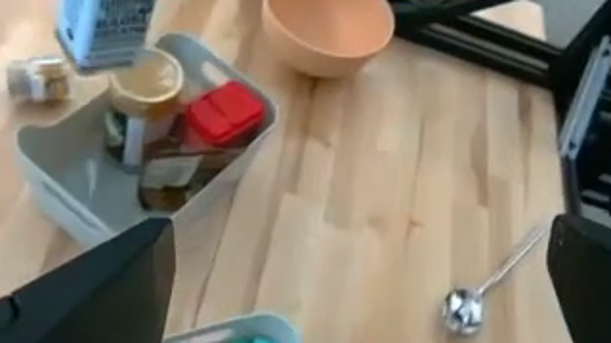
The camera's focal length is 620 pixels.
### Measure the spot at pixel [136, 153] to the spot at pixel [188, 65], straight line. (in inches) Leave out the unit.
4.2

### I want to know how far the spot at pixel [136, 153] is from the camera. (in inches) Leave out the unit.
20.9

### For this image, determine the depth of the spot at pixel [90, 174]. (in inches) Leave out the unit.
21.8

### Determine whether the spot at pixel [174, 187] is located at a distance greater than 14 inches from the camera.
yep

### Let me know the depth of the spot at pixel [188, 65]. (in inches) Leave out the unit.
23.1

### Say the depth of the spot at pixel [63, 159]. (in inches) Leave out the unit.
21.5

